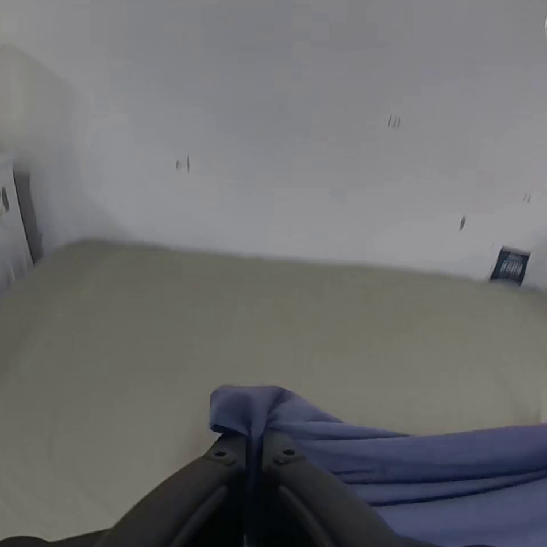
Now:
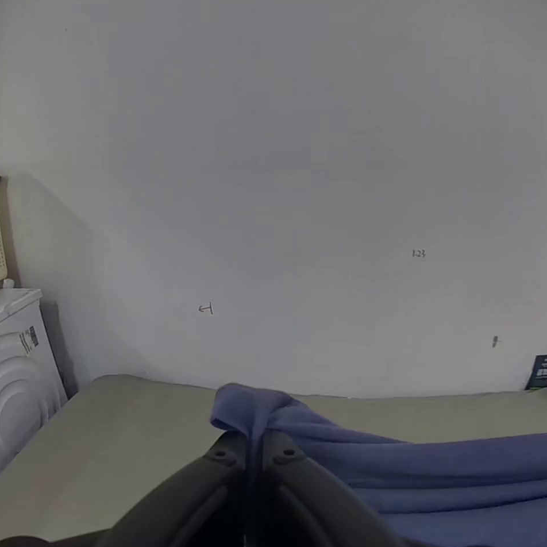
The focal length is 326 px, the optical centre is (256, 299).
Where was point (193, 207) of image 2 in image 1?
[178, 65]
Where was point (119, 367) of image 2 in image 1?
[90, 233]
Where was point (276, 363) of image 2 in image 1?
[249, 222]
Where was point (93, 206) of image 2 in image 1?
[77, 68]
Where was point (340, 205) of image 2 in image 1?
[321, 72]
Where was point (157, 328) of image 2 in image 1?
[132, 187]
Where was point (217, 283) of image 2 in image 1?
[196, 138]
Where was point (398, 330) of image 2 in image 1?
[369, 196]
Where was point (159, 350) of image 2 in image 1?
[132, 210]
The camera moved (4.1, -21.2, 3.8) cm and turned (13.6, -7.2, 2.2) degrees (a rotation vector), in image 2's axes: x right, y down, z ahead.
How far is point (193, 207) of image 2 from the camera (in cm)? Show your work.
In image 1: (178, 65)
Lens distortion: too large to triangulate
Depth by eye ≈ 91.8 cm
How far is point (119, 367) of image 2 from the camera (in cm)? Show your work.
In image 1: (90, 233)
Lens distortion: too large to triangulate
Depth by eye ≈ 115.8 cm
